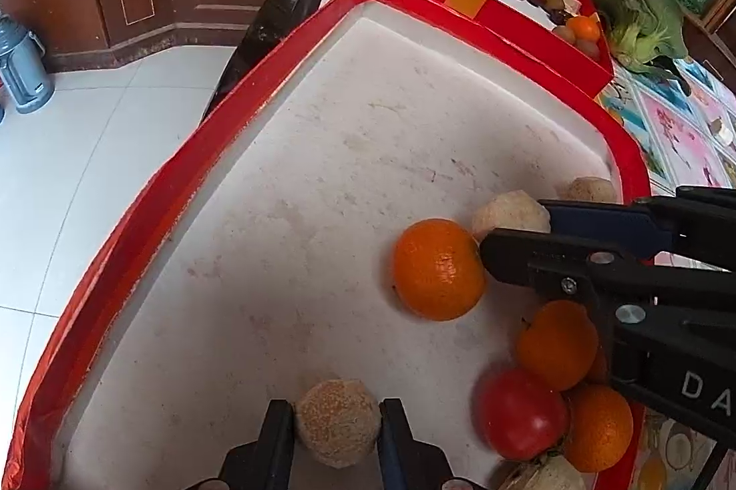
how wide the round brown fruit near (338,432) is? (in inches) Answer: ~0.9 inches.
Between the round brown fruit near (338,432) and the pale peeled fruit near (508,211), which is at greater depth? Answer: The pale peeled fruit.
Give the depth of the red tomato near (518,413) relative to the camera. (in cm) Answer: ~12.4 centimeters.
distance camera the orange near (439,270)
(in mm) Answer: ~128 millimeters.
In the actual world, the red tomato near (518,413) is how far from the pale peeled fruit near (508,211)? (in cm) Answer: ~6.8 centimeters.
